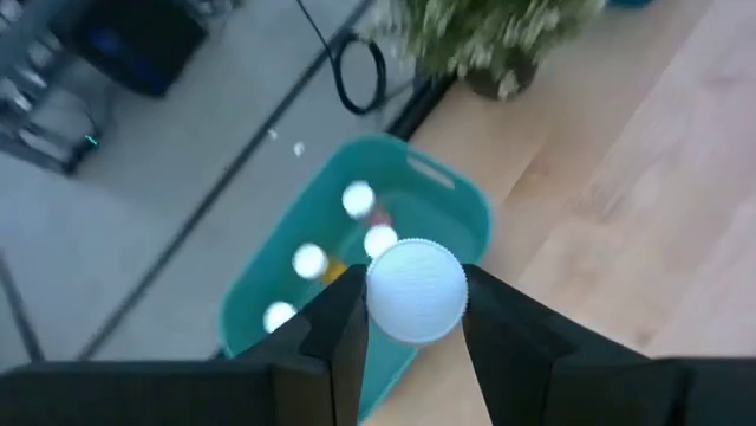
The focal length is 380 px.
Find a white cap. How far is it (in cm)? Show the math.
Location: (416, 273)
Opposite edges: (416, 239), (416, 344)
Apparent span = 344 − 239 = 105 px
Actual span ≈ 2.6 cm
Depth = focal length × actual span / apparent span = 380 × 2.6 / 105 = 9.4 cm
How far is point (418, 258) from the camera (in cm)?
9.5
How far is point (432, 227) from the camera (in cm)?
34.2
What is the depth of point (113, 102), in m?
2.179
